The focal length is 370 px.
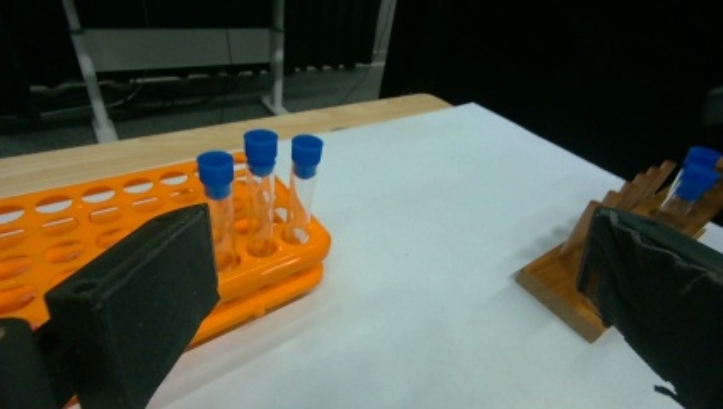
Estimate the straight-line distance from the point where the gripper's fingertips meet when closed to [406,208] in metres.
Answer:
0.243

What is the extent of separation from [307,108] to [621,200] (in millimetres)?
1845

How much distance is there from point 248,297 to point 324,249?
0.174 feet

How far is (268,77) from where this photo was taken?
221.9 centimetres

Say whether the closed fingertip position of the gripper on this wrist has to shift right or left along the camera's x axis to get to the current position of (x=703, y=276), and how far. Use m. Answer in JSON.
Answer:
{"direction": "right", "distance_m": 0.045}

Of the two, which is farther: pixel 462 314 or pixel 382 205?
pixel 382 205

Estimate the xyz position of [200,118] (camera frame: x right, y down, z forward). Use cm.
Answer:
(-74.8, -40.5, 171.3)

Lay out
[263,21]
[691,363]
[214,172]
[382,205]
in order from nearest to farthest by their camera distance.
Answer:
1. [691,363]
2. [214,172]
3. [382,205]
4. [263,21]

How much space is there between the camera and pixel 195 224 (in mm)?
76

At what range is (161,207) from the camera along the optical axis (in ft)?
0.768

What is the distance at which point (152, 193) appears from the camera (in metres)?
0.242

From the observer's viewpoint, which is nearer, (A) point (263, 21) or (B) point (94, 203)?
(B) point (94, 203)

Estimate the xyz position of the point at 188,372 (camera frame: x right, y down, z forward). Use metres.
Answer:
(-0.095, 0.091, 0.201)

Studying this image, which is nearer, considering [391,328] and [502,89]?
[391,328]

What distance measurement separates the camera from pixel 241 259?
0.210 metres

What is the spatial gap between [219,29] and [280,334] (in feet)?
5.503

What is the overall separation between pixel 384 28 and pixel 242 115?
4.408ft

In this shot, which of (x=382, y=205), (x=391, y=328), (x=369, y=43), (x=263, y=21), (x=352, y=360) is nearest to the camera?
(x=352, y=360)

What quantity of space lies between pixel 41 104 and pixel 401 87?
155.9cm

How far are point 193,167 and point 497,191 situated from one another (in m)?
0.303

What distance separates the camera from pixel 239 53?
66.10 inches

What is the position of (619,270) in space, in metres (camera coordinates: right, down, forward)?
(0.052, 0.013, 0.074)

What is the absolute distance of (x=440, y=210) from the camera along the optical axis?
36.1 centimetres

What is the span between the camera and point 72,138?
4.729 feet

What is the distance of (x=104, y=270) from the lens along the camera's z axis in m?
0.058

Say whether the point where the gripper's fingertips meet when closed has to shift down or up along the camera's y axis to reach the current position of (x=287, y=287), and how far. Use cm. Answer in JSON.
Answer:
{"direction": "down", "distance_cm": 4.3}

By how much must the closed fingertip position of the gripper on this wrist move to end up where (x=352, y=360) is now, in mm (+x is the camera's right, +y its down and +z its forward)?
(-15, 86, 109)
